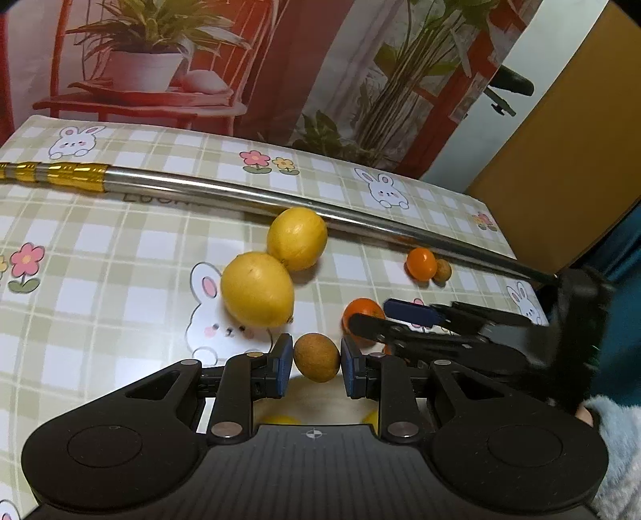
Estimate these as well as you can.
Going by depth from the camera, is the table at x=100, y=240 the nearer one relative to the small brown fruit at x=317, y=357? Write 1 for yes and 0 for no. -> 0
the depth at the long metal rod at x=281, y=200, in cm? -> 30.3
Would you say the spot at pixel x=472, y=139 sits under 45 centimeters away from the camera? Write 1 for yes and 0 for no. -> 0
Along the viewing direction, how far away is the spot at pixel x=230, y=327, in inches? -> 9.3
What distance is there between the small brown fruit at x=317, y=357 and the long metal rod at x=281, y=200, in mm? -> 199
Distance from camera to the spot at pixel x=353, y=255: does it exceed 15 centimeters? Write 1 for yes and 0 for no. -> 1
